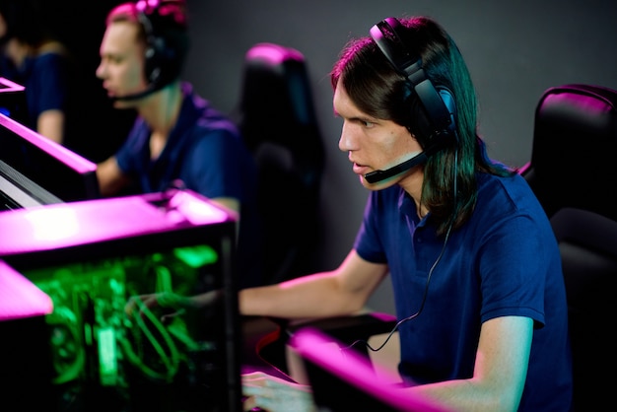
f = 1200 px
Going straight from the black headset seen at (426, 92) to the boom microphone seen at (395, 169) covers 0.4ft.
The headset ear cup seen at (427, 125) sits 5.7ft from the camera.
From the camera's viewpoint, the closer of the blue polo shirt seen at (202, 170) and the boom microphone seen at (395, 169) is the boom microphone.
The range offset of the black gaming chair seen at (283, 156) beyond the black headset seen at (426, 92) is 3.0ft.
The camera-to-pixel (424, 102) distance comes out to 5.6ft.
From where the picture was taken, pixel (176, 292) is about 4.4ft away.
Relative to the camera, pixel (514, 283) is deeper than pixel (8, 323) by 1.5ft.
